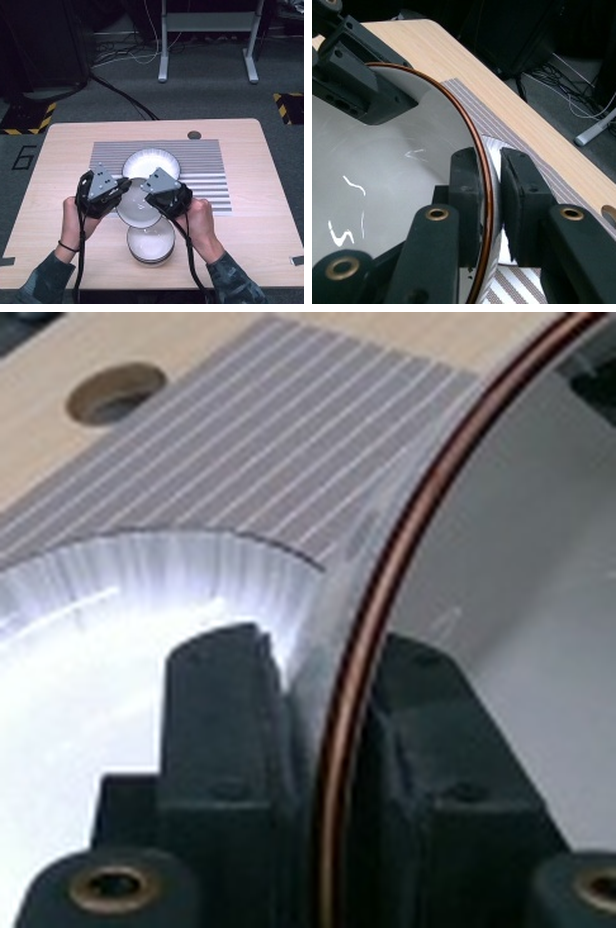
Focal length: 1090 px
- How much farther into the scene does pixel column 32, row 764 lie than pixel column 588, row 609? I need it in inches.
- 8.5 inches
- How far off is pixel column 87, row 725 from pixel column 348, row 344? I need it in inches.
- 9.3 inches
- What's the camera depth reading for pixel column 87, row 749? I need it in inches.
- 14.0 inches
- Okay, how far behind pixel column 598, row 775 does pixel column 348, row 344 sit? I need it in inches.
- 14.1 inches
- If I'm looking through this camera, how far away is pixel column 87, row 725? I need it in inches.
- 14.3 inches
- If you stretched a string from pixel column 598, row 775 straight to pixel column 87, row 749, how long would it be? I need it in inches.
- 9.2 inches
